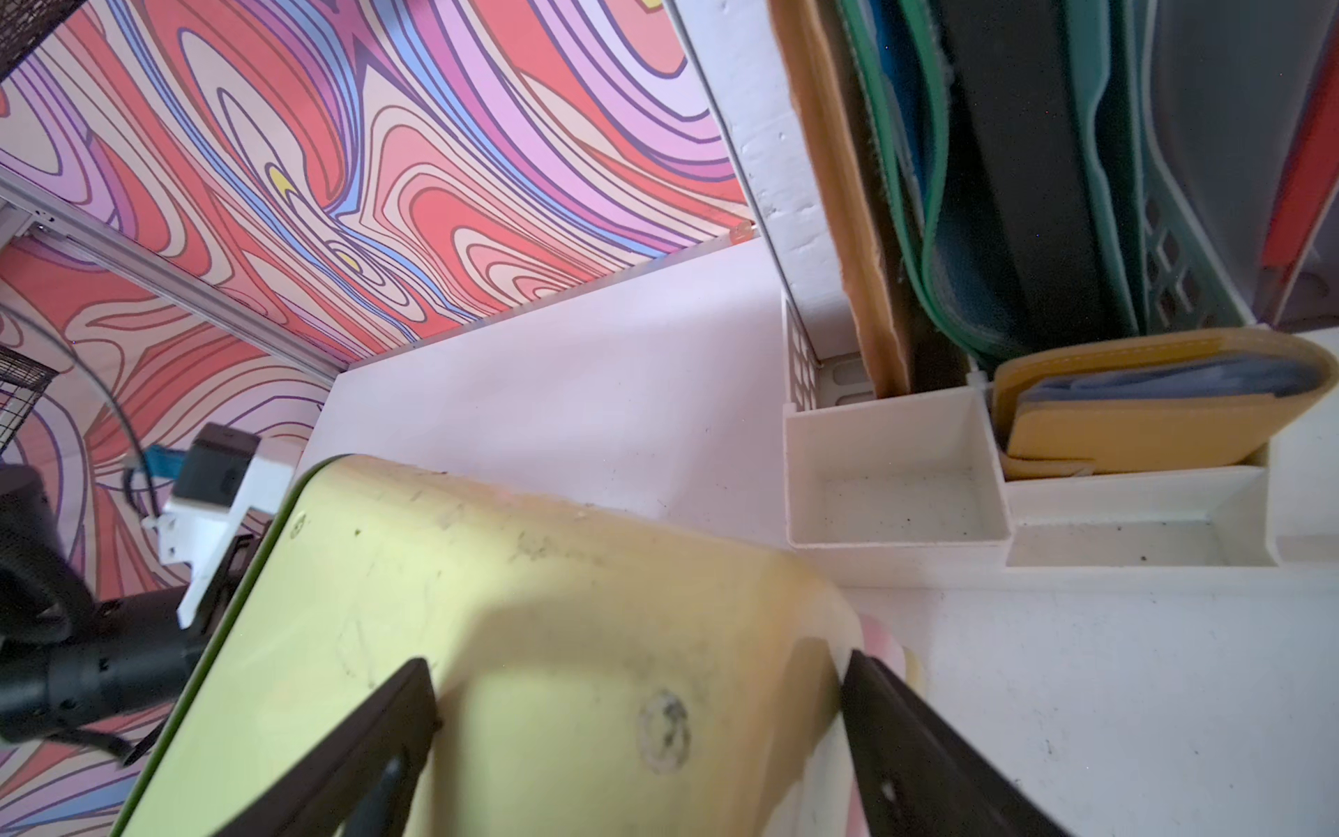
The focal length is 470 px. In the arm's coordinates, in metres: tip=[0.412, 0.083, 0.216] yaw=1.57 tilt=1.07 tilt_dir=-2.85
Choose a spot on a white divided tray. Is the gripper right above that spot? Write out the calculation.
White divided tray: at (904, 510)
Going straight down, the gripper lands at: (650, 686)
Gap right in the picture ≈ 0.058 m
Gap up in the picture ≈ 0.093 m
Picture right, in the arm's axes = (cos(yaw), sin(yaw)) = (cos(1.57), sin(1.57)) = (0.001, 1.000)
Picture up, in the arm's axes = (-sin(yaw), cos(yaw)) = (-1.000, 0.001)
Move = gap right × picture right + gap up × picture up = 0.058 × (0.001, 1.000) + 0.093 × (-1.000, 0.001) = (-0.093, 0.058) m
New position = tip + move = (0.412, 0.083) + (-0.093, 0.058) = (0.319, 0.141) m
Distance to move = √((-0.093)² + 0.058²) = 0.110 m
Lined up (within 0.02 m)? 0.110 ≥ 0.02, so no
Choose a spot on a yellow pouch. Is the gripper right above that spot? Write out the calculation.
Yellow pouch: at (1164, 434)
Going straight down, the gripper lands at: (650, 686)
Gap right in the picture ≈ 0.140 m
Gap up in the picture ≈ 0.075 m
Picture right, in the arm's axes = (cos(yaw), sin(yaw)) = (cos(1.57), sin(1.57)) = (0.001, 1.000)
Picture up, in the arm's axes = (-sin(yaw), cos(yaw)) = (-1.000, 0.001)
Move = gap right × picture right + gap up × picture up = 0.140 × (0.001, 1.000) + 0.075 × (-1.000, 0.001) = (-0.075, 0.140) m
New position = tip + move = (0.412, 0.083) + (-0.075, 0.140) = (0.337, 0.223) m
Distance to move = √((-0.075)² + 0.140²) = 0.159 m
Lined up (within 0.02 m)? 0.159 ≥ 0.02, so no
